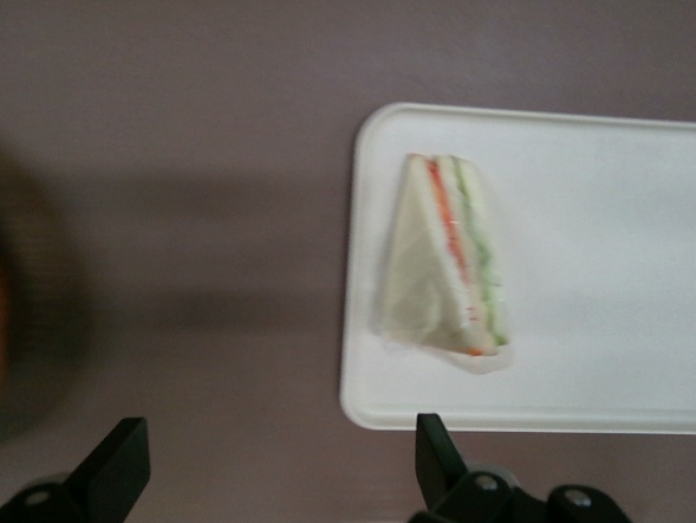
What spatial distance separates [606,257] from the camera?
14.51 inches

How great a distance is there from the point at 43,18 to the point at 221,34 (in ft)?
0.384

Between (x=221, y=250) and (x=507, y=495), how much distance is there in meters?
0.291

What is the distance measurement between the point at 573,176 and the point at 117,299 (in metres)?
0.366

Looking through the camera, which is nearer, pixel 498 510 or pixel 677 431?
pixel 498 510

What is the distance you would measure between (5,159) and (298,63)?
221mm

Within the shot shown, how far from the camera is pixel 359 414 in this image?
395 millimetres

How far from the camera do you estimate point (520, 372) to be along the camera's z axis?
15.50 inches

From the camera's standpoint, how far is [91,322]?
362 mm

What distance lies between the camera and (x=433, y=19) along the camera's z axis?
1.036 ft

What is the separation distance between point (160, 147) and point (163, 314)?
0.425 ft

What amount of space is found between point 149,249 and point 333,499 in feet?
0.919

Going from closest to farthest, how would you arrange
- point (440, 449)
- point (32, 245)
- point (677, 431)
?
point (440, 449) < point (32, 245) < point (677, 431)

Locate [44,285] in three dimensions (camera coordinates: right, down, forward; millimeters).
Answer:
(-236, 19, 352)

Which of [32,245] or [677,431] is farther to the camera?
[677,431]

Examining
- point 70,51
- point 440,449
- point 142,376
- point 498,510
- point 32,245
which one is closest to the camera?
point 498,510

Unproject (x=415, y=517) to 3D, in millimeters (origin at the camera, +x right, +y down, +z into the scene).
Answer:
(13, 49, 87)

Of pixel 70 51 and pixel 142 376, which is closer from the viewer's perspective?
pixel 70 51

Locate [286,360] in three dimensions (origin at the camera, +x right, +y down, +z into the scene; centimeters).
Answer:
(-5.1, 8.2, 38.1)

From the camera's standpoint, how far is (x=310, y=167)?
0.339 meters

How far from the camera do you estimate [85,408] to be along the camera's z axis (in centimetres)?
38.3

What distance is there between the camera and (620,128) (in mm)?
341

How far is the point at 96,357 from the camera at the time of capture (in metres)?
0.371
